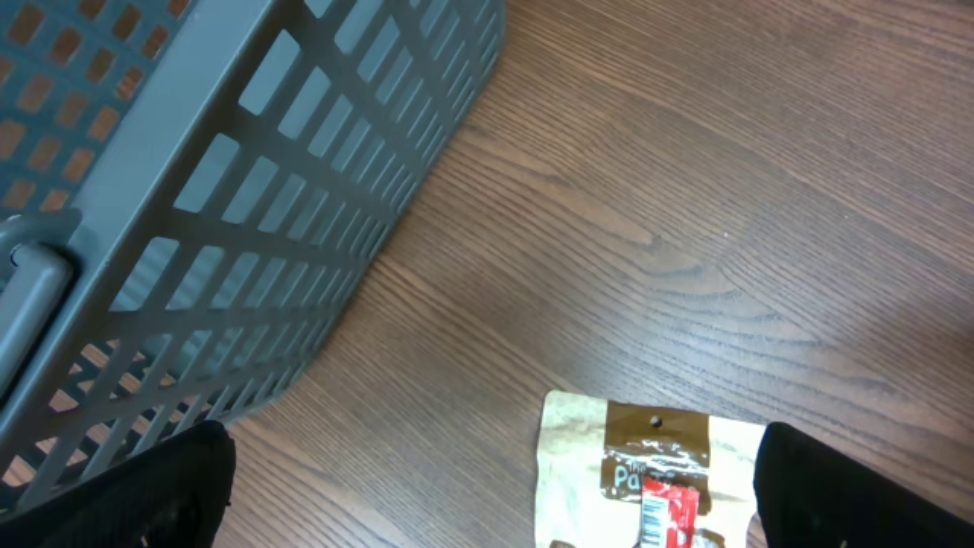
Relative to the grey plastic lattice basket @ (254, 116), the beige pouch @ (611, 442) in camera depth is farther.
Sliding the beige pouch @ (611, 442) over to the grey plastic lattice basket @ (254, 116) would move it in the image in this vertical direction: up.
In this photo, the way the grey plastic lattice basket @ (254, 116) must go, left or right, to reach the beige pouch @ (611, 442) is right.
